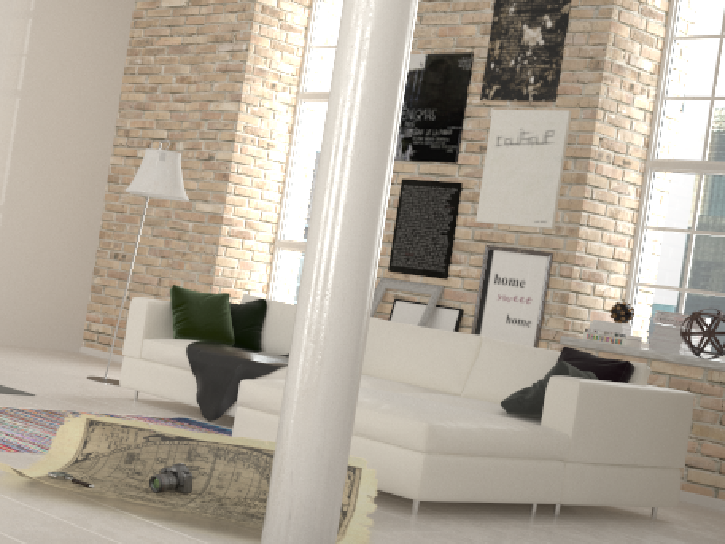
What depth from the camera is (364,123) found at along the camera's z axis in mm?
4699

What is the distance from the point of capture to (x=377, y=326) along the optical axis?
29.6ft

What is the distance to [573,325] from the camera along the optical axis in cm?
980

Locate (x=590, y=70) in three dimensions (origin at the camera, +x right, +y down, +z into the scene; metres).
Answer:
(1.43, -1.31, 9.81)

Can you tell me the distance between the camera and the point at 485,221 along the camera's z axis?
10.2 meters

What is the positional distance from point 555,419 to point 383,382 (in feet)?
4.13

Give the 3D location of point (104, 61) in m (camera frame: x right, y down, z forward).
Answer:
(-2.28, -1.90, 12.62)

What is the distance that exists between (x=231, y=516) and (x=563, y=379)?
2.31 meters

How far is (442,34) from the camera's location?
10.6 metres

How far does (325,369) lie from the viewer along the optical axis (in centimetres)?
469

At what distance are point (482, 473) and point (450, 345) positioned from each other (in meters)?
2.02

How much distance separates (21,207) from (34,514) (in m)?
7.67

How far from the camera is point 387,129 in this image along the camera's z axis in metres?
4.73

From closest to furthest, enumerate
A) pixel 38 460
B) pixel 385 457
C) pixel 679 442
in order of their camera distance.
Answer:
1. pixel 38 460
2. pixel 385 457
3. pixel 679 442

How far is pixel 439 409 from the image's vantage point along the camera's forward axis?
6760mm

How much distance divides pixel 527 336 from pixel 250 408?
326 centimetres

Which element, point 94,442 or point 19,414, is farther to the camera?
point 19,414

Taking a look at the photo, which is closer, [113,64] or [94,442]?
[94,442]

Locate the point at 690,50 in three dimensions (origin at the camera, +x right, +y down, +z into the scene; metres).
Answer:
(2.11, -1.48, 10.18)

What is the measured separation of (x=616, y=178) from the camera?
999 centimetres

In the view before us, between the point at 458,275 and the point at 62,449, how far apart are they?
4697mm

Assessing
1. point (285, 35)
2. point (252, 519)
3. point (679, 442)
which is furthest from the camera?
point (285, 35)

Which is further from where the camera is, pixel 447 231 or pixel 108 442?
pixel 447 231
